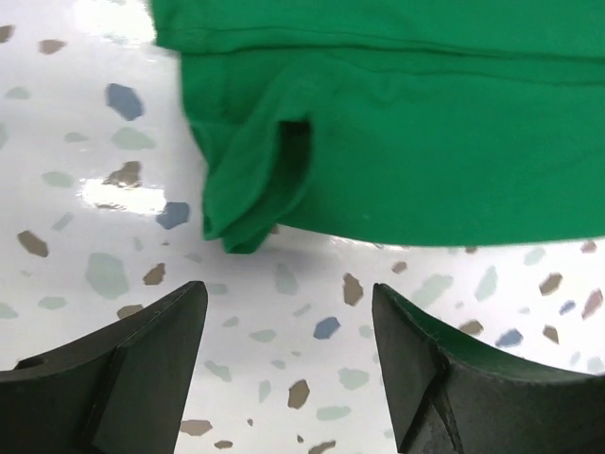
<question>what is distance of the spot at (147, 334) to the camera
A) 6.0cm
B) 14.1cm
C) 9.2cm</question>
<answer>C)</answer>
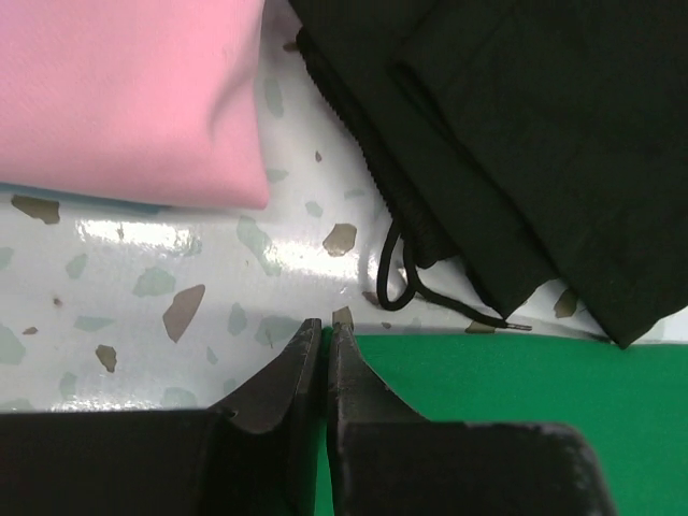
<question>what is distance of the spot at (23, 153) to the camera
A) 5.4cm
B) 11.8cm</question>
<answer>B)</answer>
